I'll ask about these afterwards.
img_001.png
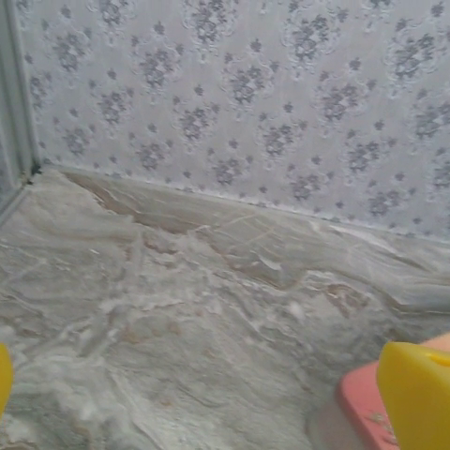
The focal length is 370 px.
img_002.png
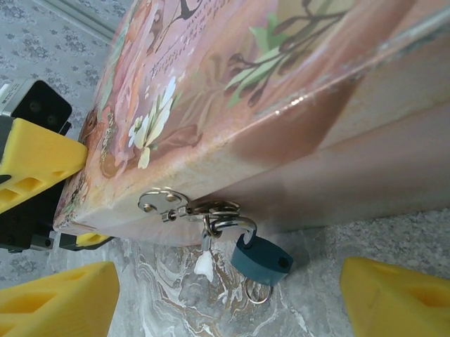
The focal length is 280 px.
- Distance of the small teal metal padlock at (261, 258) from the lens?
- It's about 11.6 centimeters away.
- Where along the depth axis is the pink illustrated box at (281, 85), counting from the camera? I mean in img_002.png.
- About 4.9 centimeters.
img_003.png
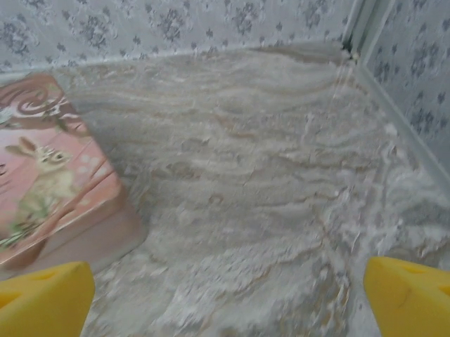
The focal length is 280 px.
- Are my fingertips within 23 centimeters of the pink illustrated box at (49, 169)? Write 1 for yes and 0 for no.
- 1
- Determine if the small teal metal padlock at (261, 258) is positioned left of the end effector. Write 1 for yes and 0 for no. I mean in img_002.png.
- 0
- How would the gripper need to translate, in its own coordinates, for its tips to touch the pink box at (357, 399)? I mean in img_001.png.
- That's 11.6 centimeters to the right, 14.8 centimeters down and 11.1 centimeters forward.
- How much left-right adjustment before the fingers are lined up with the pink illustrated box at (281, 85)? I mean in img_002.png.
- Approximately 0.9 centimeters to the right.
